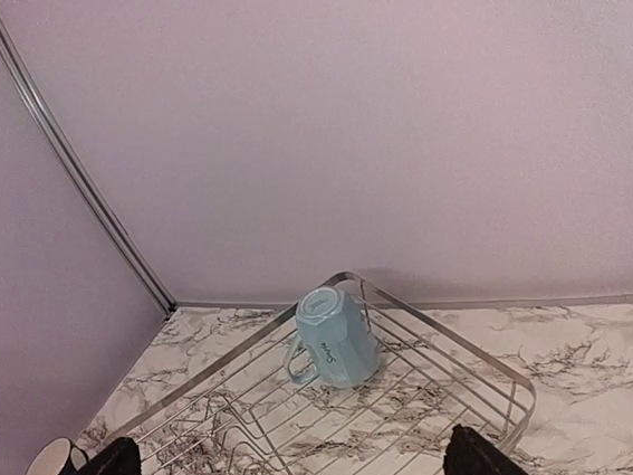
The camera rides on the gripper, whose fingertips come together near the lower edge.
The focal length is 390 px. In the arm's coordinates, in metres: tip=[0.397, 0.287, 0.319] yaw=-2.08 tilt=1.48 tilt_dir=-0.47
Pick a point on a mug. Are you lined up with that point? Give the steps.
Mug: pixel (332, 329)
Going straight down, the gripper lands: below the image
Error right in the image ~ -0.027 m
Error up in the image ~ 0.258 m
Image right, in the arm's axes = (cos(yaw), sin(yaw)) = (cos(-2.08), sin(-2.08)) = (-0.487, -0.873)
Image up, in the arm's axes = (-sin(yaw), cos(yaw)) = (0.873, -0.487)
Move = error right * image right + error up * image up = -0.027 * (-0.487, -0.873) + 0.258 * (0.873, -0.487) = (0.238, -0.102) m
New position = tip + move = (0.397, 0.287) + (0.238, -0.102) = (0.635, 0.185) m
Distance to move = sqrt(0.238**2 + (-0.102)**2) = 0.259 m
Lined up (within 0.02 m)? 0.259 >= 0.02, so no
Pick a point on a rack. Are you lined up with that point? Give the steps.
Rack: pixel (252, 453)
Going straight down, the gripper lands: below the image
Error right in the image ~ -0.185 m
Error up in the image ~ 0.212 m
Image right, in the arm's axes = (cos(yaw), sin(yaw)) = (cos(-2.08), sin(-2.08)) = (-0.487, -0.873)
Image up, in the arm's axes = (-sin(yaw), cos(yaw)) = (0.873, -0.487)
Move = error right * image right + error up * image up = -0.185 * (-0.487, -0.873) + 0.212 * (0.873, -0.487) = (0.275, 0.058) m
New position = tip + move = (0.397, 0.287) + (0.275, 0.058) = (0.672, 0.345) m
Distance to move = sqrt(0.275**2 + 0.058**2) = 0.281 m
Lined up (within 0.02 m)? 0.281 >= 0.02, so no
